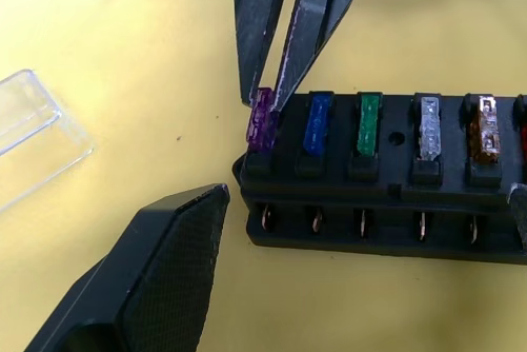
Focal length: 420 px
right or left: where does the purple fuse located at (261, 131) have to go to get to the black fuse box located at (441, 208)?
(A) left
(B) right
(B) right
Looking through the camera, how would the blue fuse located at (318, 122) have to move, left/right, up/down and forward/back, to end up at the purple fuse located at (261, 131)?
Left: 16 millimeters / down: 3 millimeters / back: 2 millimeters
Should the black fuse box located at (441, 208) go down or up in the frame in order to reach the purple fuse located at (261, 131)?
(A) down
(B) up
(B) up
